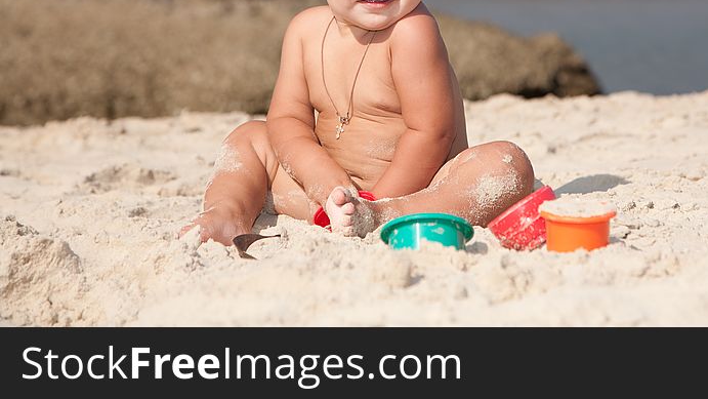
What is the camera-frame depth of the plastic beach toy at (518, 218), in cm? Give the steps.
Opposite edges: (495, 237), (555, 194)
Physical size parallel to the image plane ≈ 19.0 cm
Apparent size = √((555 − 495)² + (237 − 194)²) = 74 px
Focal length ≈ 1130 px
Depth = focal length × physical size / apparent size = 1130 × 19.0 / 74 = 290.1 cm
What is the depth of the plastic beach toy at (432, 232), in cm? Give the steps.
Opposite edges: (380, 230), (473, 232)
Physical size parallel to the image plane ≈ 23.2 cm
Apparent size = √((473 − 380)² + (232 − 230)²) = 93 px
Depth = focal length × physical size / apparent size = 1130 × 23.2 / 93 = 281.9 cm
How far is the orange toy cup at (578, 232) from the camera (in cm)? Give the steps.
Opposite edges: (541, 215), (614, 215)
Physical size parallel to the image plane ≈ 17.8 cm
Apparent size = 614 − 541 = 73 px
Depth = focal length × physical size / apparent size = 1130 × 17.8 / 73 = 275.5 cm
